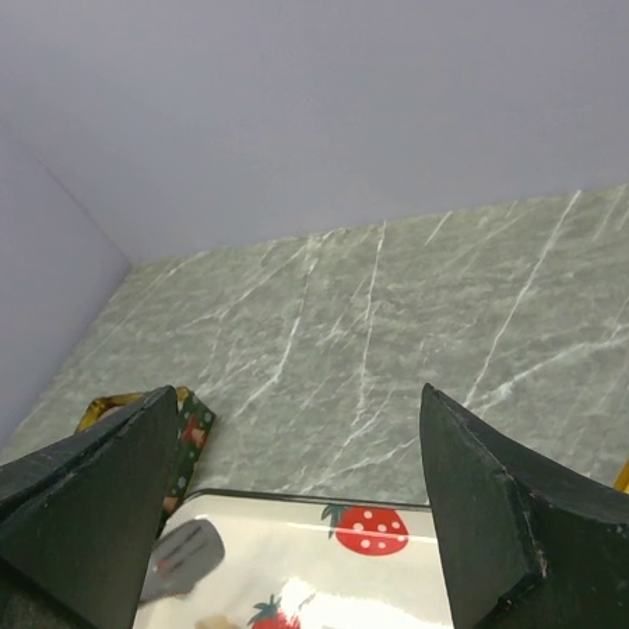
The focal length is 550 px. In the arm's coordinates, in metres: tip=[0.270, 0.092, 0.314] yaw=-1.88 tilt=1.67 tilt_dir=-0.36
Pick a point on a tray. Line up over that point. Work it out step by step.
Tray: pixel (362, 586)
Going straight down, the gripper lands: below the image
Offset right in the image ≈ -0.118 m
Offset up in the image ≈ 0.077 m
Image right, in the arm's axes = (cos(yaw), sin(yaw)) = (cos(-1.88), sin(-1.88)) = (-0.304, -0.953)
Image up, in the arm's axes = (-sin(yaw), cos(yaw)) = (0.953, -0.304)
Move = offset right × image right + offset up × image up = -0.118 × (-0.304, -0.953) + 0.077 × (0.953, -0.304) = (0.109, 0.089) m
Target = tip + move = (0.270, 0.092) + (0.109, 0.089) = (0.379, 0.181) m
Length of the move = √(0.109² + 0.089²) = 0.141 m
Lined up before the move (within 0.02 m)? 0.141 ≥ 0.02, so no
